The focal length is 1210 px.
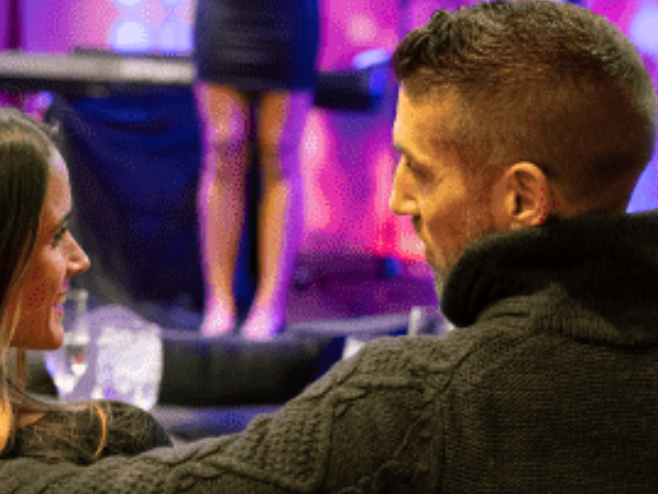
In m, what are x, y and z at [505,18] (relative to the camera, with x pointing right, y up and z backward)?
(0.14, 0.19, -0.99)

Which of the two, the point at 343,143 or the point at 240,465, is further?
the point at 343,143

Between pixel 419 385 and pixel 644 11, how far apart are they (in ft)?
17.5

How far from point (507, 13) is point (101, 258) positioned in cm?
307

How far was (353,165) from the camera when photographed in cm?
591

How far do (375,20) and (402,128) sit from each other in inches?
191

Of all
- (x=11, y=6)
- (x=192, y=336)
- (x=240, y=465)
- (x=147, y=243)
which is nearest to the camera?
(x=240, y=465)

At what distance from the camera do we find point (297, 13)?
329cm

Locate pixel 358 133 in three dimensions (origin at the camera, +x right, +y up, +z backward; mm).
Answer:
(141, 556, -5906)

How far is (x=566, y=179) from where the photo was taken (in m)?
0.98

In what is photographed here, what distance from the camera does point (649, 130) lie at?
1004mm

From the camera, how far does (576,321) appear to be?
914 millimetres

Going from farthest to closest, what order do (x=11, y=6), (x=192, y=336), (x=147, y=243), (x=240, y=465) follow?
(x=11, y=6), (x=147, y=243), (x=192, y=336), (x=240, y=465)

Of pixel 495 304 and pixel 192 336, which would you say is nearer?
pixel 495 304

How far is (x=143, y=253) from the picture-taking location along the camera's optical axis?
412cm

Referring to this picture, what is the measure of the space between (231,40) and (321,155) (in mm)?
2677

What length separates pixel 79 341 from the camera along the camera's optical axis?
1.61 metres

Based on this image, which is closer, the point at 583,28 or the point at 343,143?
the point at 583,28

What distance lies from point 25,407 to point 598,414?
499 millimetres

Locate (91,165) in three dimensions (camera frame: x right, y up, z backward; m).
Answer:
(-0.80, 0.27, -3.99)

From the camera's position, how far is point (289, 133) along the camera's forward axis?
3422 mm

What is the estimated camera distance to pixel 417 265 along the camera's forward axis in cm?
582

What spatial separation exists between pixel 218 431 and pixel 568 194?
3.84ft
